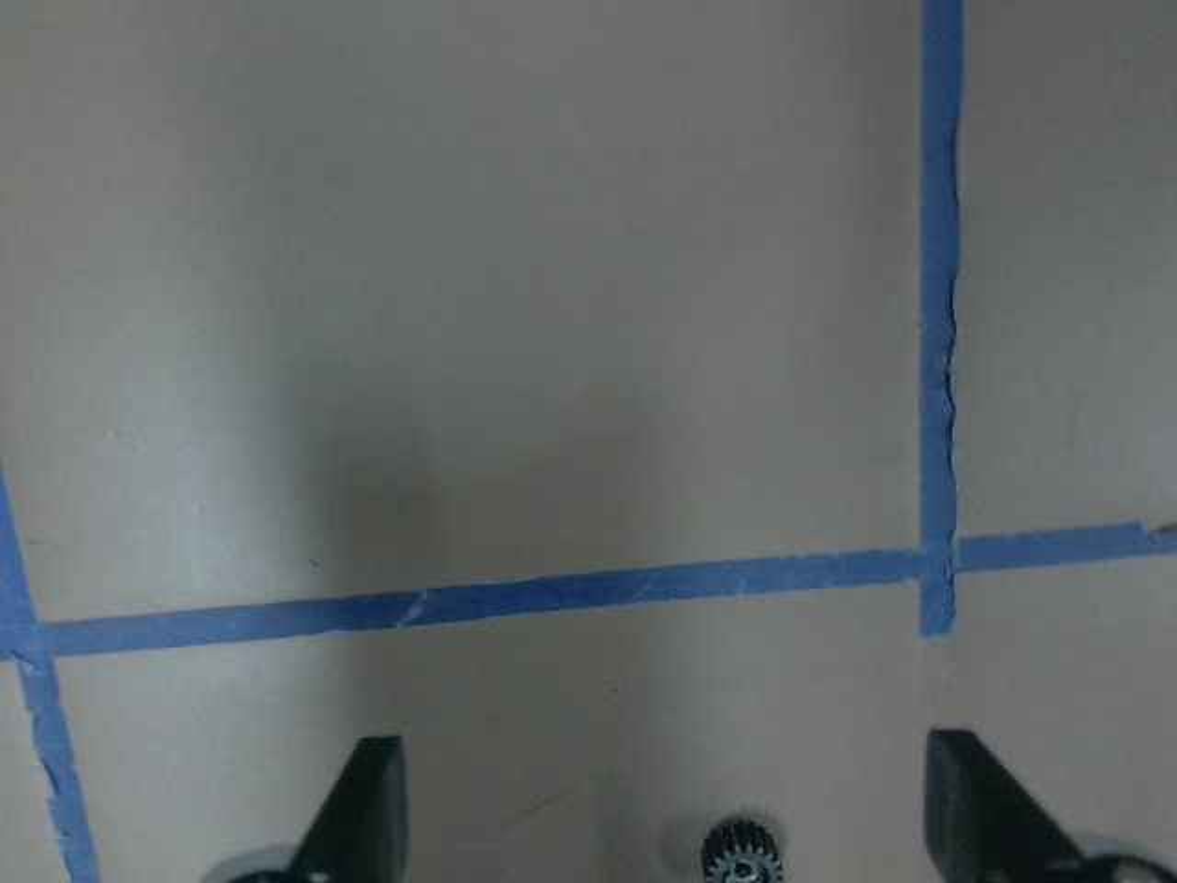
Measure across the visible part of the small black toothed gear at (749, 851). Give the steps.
Physical size ≈ 2.0 cm
Edges: (703, 851), (777, 851)
Size in pixels = 777 - 703 = 74 px
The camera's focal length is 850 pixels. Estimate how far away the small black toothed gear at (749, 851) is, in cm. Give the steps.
Distance = focal length * physical size / size in pixels = 850 * 2.0 / 74 = 23.0 cm
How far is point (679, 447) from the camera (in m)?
0.219
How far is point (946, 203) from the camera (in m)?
0.209
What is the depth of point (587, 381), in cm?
21.6
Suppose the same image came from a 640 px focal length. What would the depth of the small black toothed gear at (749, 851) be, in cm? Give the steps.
Distance = focal length * physical size / size in pixels = 640 * 2.0 / 74 = 17.3 cm
